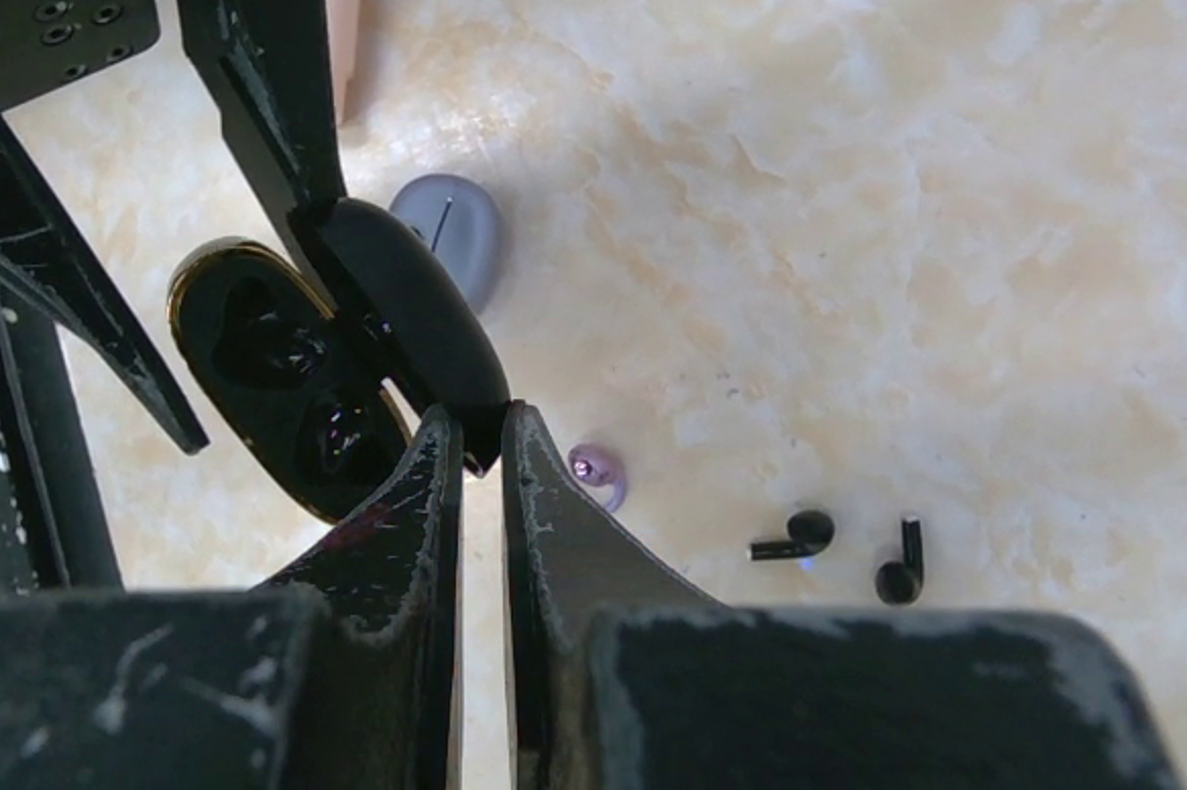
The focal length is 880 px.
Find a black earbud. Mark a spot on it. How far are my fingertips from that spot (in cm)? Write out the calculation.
Where the fingertips would meet: pixel (490, 429), depth ~ 14.9 cm
Black earbud: pixel (809, 524), depth ~ 30.9 cm
Forward = object depth - fingertip depth = 30.9 - 14.9 = 16.0 cm
Right of the fingertips ~ 10.8 cm
Down from the fingertips ~ 5.6 cm
Straight-line distance = sqrt(forward**2 + right**2 + down**2) = sqrt(16.0**2 + 10.8**2 + 5.6**2) = 20.1 cm
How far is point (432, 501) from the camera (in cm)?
10.0
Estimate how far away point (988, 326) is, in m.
0.312
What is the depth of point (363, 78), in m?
0.383
